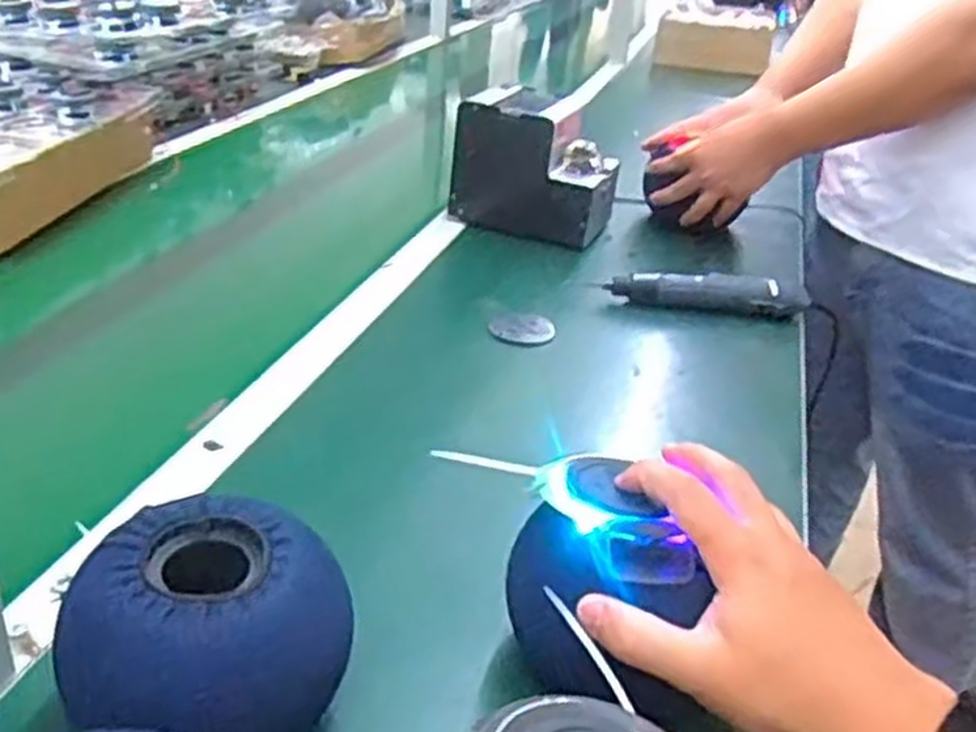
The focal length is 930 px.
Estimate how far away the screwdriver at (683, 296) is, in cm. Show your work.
Edges: (583, 283), (809, 306)
Physical span across the view ≈ 24.8 cm
Span in the image = sqrt((809 - 583)^2 + (306 - 283)^2) = 227 px
Distance from the camera = focal length * physical span / span in the image = 930 * 24.8 / 227 = 101.6 cm
